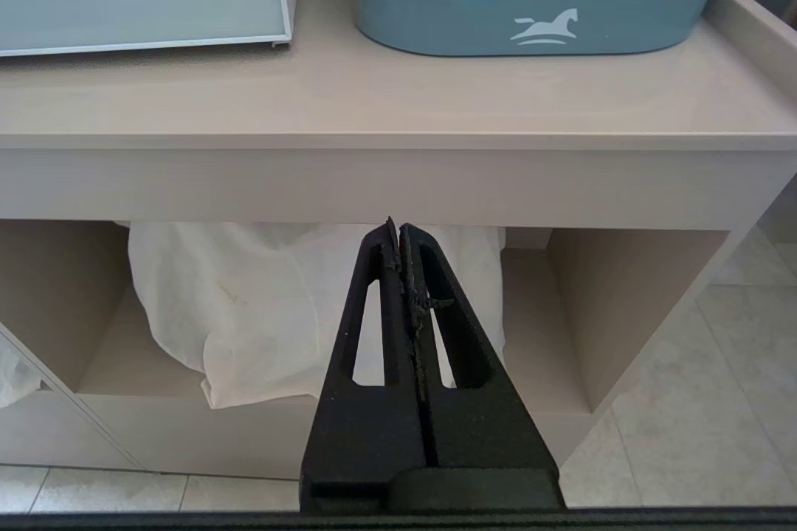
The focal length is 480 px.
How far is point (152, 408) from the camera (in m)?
0.782
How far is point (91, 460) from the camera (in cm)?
101.1
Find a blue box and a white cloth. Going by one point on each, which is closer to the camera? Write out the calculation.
Blue box: pixel (423, 26), depth ≈ 42.0 cm
White cloth: pixel (243, 285), depth ≈ 65.7 cm
Depths: 42.0 < 65.7
Closer to the camera: blue box
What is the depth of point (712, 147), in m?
0.351
